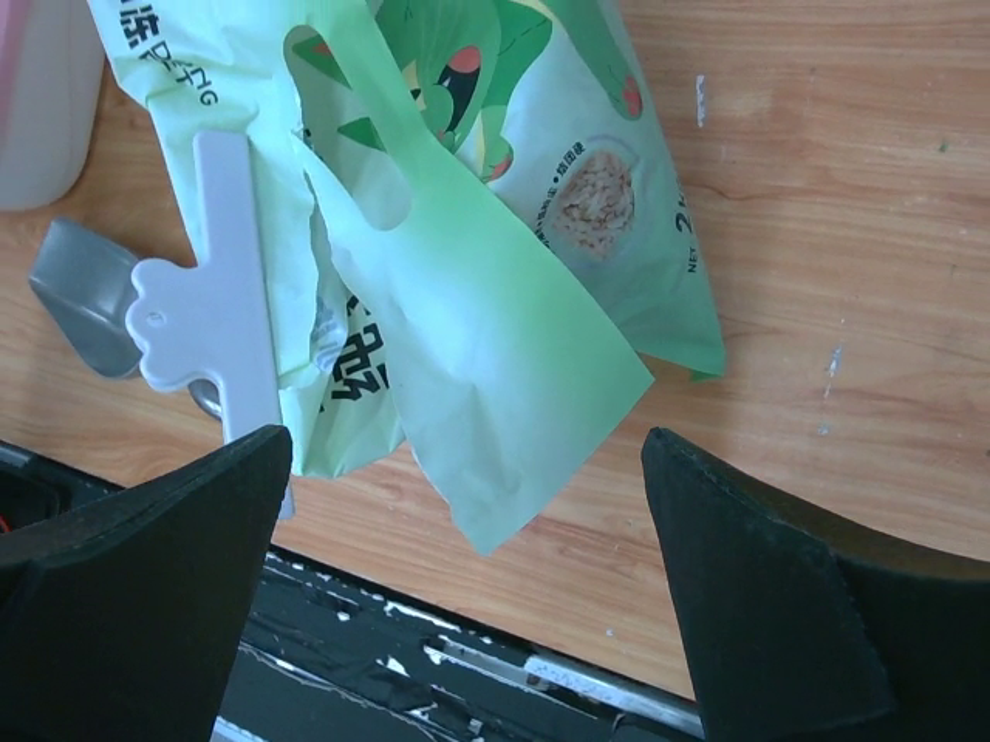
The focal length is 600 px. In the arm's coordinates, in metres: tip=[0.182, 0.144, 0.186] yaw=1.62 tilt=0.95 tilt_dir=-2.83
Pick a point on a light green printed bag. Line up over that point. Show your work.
Light green printed bag: pixel (511, 377)
Spot straight below the gripper: (518, 433)
Gap right in the image ≈ -0.003 m
Gap up in the image ≈ 0.018 m
Image right, in the arm's axes = (cos(yaw), sin(yaw)) = (cos(1.62), sin(1.62)) = (-0.049, 0.999)
Image up, in the arm's axes = (-sin(yaw), cos(yaw)) = (-0.999, -0.049)
Move = gap right * image right + gap up * image up = -0.003 * (-0.049, 0.999) + 0.018 * (-0.999, -0.049) = (-0.018, -0.004) m
New position = tip + move = (0.182, 0.144) + (-0.018, -0.004) = (0.164, 0.140) m
Length of the move = sqrt((-0.018)^2 + (-0.004)^2) = 0.018 m
Lined up before moving (within 0.02 m)? 0.018 < 0.02, so yes
